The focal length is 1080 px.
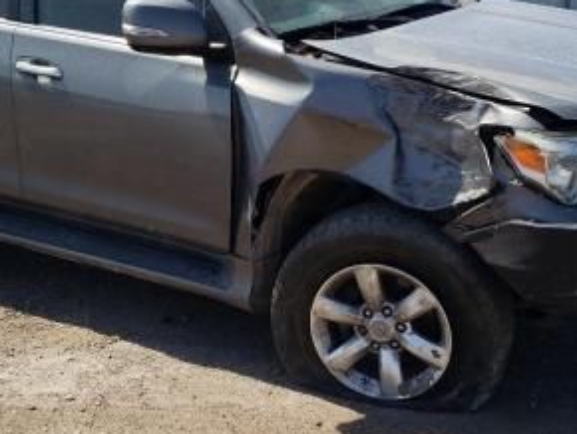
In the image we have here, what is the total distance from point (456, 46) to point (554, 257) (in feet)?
3.09

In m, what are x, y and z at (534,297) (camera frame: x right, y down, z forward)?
(0.81, 0.27, 3.60)

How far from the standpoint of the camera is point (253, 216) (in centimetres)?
411

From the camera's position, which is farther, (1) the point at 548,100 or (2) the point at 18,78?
(2) the point at 18,78

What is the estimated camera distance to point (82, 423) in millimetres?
3934

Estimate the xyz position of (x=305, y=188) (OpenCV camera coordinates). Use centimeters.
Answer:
(6, -11, 400)

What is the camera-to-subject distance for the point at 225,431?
387cm

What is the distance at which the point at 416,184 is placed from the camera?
3.67m

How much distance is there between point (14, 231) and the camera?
4839mm

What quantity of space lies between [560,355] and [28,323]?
2.34m

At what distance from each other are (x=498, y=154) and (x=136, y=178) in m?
1.55

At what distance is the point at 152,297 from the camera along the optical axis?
523 cm

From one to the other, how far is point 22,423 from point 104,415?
0.96 ft

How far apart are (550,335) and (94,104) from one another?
86.4 inches

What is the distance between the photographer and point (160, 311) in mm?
5052

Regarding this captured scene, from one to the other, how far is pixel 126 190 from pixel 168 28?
76 centimetres

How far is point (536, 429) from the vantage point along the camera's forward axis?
389 centimetres

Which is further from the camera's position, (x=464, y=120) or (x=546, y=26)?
(x=546, y=26)

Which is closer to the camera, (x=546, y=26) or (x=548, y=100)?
(x=548, y=100)

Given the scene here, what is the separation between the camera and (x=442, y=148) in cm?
363

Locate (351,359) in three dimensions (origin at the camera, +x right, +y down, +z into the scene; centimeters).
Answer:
(23, 52, 399)
